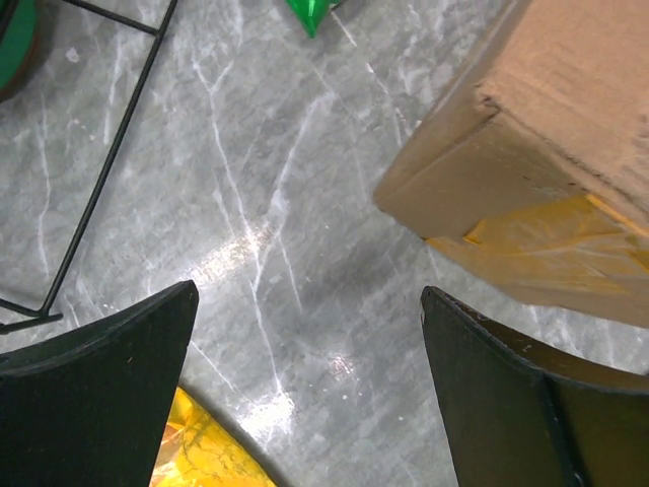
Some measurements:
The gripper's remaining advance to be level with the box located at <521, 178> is 2.3 cm.
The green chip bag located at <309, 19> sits 19.0 cm from the gripper's fingertips.
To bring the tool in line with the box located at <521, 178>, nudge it right.
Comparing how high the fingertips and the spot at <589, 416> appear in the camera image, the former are higher.
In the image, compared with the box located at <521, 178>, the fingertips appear lower.
